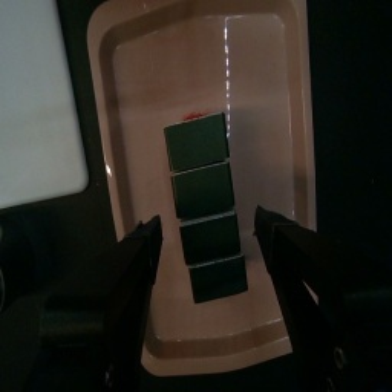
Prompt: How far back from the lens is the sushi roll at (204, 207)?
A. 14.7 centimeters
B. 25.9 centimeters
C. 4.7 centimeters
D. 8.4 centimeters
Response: A. 14.7 centimeters

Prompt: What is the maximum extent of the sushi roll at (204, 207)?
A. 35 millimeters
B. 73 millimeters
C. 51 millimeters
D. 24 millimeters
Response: A. 35 millimeters

